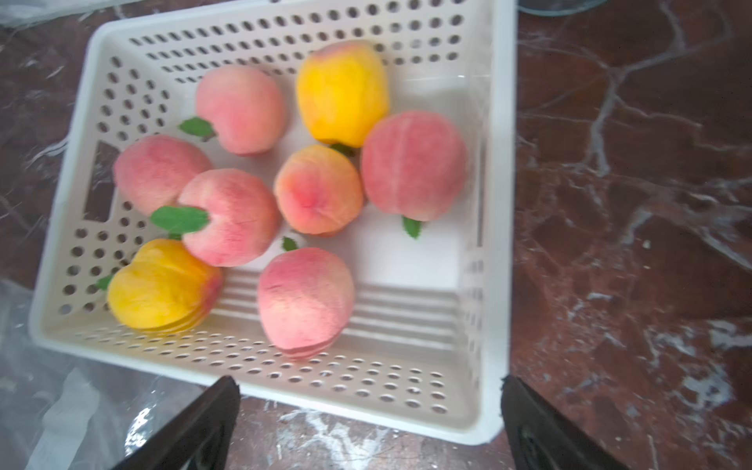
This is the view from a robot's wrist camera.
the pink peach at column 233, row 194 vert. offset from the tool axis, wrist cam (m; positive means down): -0.025
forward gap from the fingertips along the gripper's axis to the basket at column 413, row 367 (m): 0.079
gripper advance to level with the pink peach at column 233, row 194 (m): 0.131
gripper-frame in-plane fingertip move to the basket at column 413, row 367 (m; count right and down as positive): [0.035, 0.089]
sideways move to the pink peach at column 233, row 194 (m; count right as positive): -0.104
